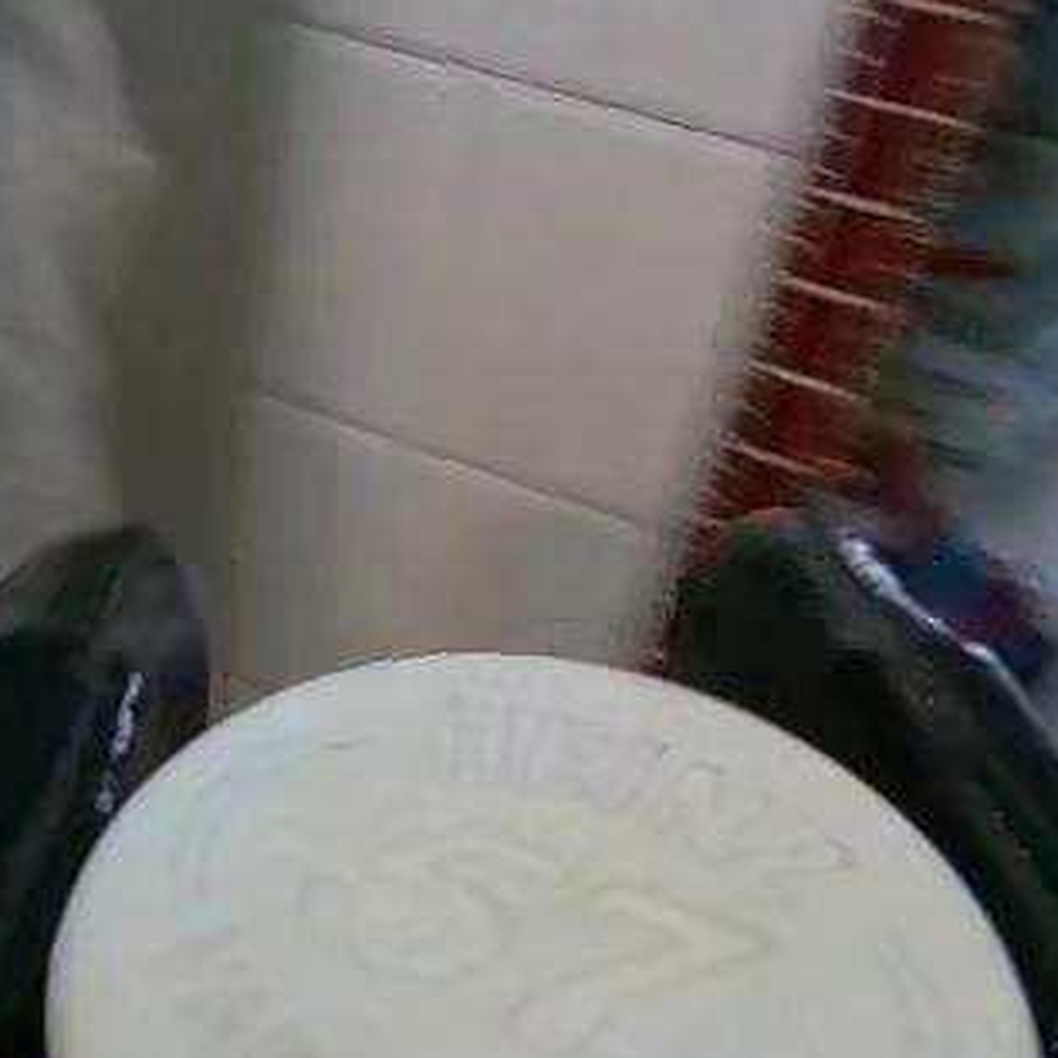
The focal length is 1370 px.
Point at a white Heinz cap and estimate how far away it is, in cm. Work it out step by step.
Position in the image: (498, 985)
Endpoints: (52, 988), (1019, 988)
Apparent size = 1019 − 52 = 967 px
True size ≈ 4.1 cm
Distance = focal length × true size / apparent size = 1370 × 4.1 / 967 = 5.8 cm
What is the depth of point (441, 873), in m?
0.061
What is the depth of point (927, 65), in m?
0.654
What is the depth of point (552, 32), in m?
0.714
